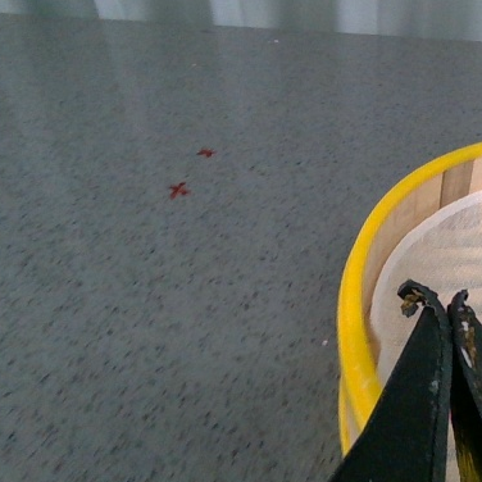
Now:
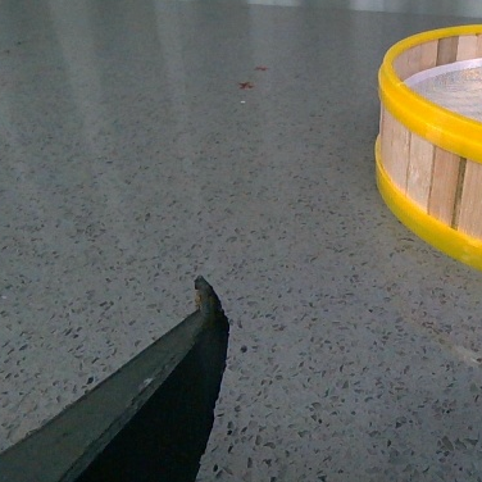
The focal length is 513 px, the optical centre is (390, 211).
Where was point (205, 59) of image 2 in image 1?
[136, 130]
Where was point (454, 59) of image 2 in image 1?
[466, 190]
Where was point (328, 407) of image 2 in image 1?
out of view
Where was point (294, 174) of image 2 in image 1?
[209, 421]
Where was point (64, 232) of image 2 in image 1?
out of view
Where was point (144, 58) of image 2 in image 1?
[55, 128]
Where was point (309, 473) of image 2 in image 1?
out of view
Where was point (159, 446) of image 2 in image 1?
on the gripper
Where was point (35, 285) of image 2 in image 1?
out of view
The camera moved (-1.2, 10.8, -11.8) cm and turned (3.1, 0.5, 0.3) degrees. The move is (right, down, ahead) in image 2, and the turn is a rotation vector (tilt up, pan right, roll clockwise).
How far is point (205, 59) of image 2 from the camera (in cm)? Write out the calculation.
Match in image 1: (136, 130)
Lens distortion: small
Corrected for the turn = (136, 130) rotated by (-3.1, -0.5, -0.3) degrees = (132, 159)
Shift in y = 159 − 59 = 100 px
Pixels from centre = 159 − 211 = -52 px
Depth = (focal length × move down − pixels from centre × move ahead) / shift = (513 × 10.8 − (-52) × (-11.8)) / 100 = (5540.4 − 613.6) / 100 = 4926.8 / 100 = 49.3 cm
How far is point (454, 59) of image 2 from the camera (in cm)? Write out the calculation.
Match in image 1: (466, 190)
Lens distortion: small
Corrected for the turn = (466, 190) rotated by (-3.1, -0.5, -0.3) degrees = (461, 217)
Shift in y = 217 − 59 = 158 px
Pixels from centre = 217 − 211 = 6 px
Depth = (focal length × move down − pixels from centre × move ahead) / shift = (513 × 10.8 − 6 × (-11.8)) / 158 = (5540.4 − (-70.8)) / 158 = 5611.2 / 158 = 35.5 cm
